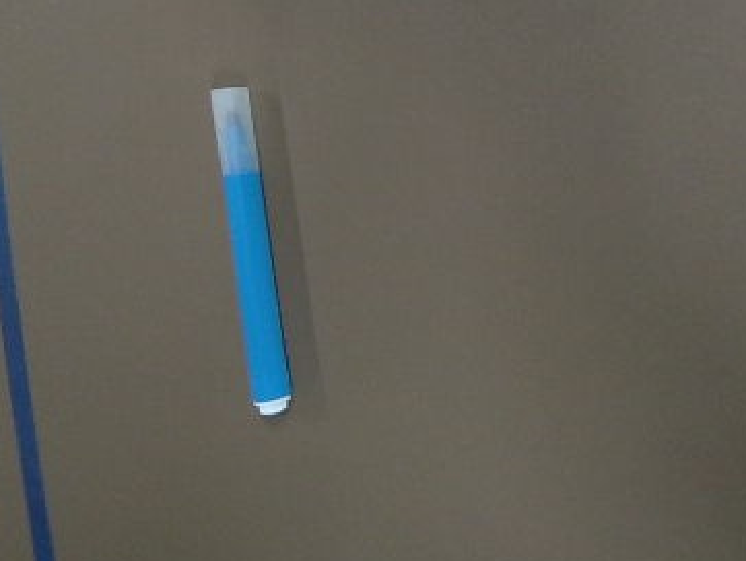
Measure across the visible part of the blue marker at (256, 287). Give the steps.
Physical size ≈ 13.3 cm
Edges: (228, 86), (274, 415)
Apparent size = √((274 - 228)² + (415 - 86)²) = 332 px
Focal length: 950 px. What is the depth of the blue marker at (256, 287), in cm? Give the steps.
Distance = focal length · physical size / apparent size = 950 · 13.3 / 332 = 38.1 cm
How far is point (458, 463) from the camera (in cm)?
37.6
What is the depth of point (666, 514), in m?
0.36
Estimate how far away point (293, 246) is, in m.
0.39
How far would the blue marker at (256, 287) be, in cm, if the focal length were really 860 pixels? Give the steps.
Distance = focal length · physical size / apparent size = 860 · 13.3 / 332 = 34.5 cm
